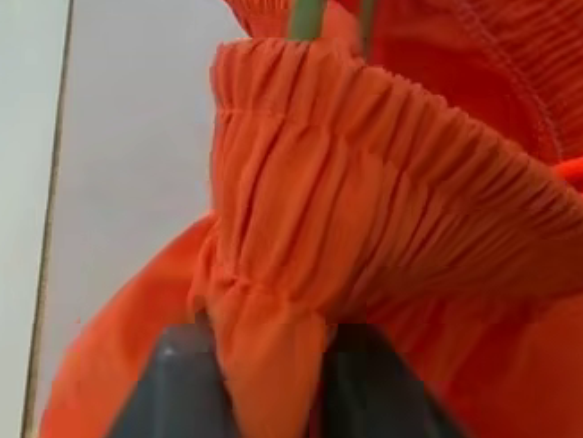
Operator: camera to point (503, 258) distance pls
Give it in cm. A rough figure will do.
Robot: 8 cm.
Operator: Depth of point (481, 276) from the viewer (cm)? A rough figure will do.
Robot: I'd estimate 9 cm.
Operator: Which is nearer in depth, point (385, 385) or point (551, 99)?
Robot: That's point (385, 385).
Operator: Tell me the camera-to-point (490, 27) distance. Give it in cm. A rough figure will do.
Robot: The camera is 12 cm from point (490, 27).
